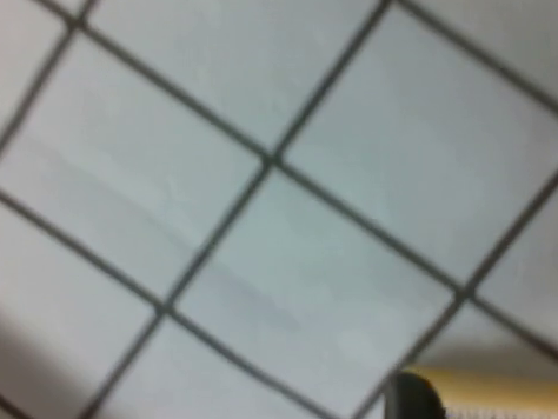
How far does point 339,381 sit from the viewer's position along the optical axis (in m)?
0.175

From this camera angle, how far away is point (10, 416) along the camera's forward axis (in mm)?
185

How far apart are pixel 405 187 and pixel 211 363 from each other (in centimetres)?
6.5

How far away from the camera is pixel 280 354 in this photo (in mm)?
175

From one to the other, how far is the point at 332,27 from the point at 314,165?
3.2 centimetres

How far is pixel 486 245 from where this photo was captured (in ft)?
0.561

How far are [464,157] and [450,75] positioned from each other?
0.019 meters

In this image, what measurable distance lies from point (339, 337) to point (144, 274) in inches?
2.02

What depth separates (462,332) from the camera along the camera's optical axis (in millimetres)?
172

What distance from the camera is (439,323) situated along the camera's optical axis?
0.173 meters

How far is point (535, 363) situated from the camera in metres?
0.172

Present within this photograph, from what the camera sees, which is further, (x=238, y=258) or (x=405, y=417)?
(x=238, y=258)

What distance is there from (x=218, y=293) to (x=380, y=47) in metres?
0.070

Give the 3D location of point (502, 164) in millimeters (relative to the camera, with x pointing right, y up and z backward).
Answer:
(51, 10, -167)

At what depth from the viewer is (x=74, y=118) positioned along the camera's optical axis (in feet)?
0.573

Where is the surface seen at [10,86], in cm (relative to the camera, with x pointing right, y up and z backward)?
(-6.7, 3.1, -17.9)

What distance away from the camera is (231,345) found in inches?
6.95

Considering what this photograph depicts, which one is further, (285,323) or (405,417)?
(285,323)

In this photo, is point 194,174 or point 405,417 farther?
point 194,174

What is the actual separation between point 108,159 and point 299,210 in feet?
0.157

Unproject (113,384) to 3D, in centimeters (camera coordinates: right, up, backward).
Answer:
(-4.3, -4.5, -18.3)
